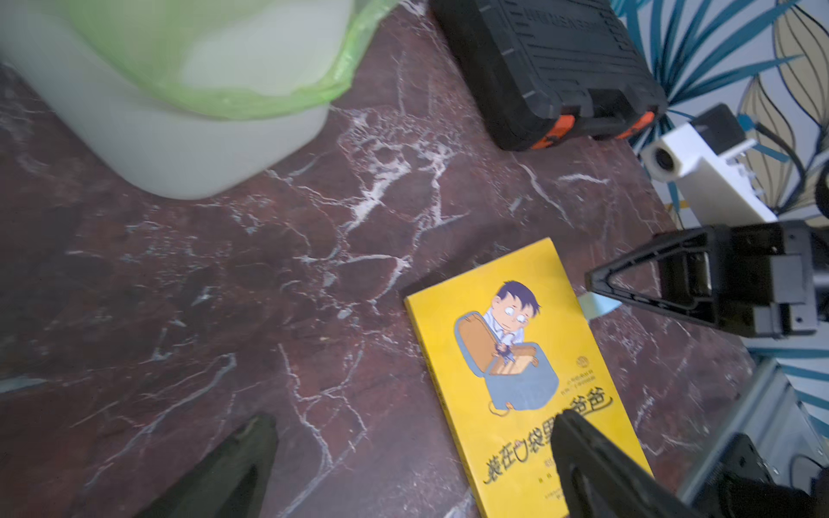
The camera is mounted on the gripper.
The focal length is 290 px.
[INFO] hand lateral shift for the book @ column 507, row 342: Right by 9.4 cm
[INFO] camera-to-book distance: 28.9 cm
